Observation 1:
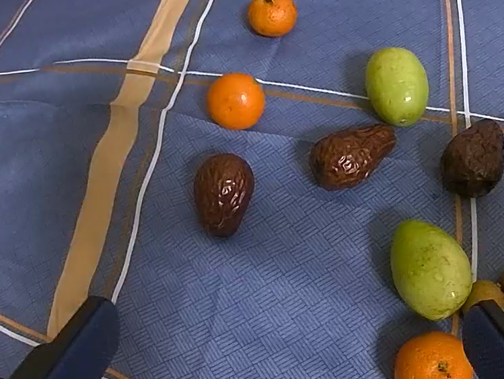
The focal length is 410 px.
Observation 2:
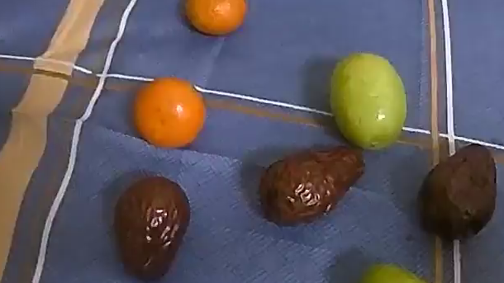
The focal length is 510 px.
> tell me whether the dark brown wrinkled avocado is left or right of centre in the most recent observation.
left
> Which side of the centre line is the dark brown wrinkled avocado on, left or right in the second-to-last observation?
right
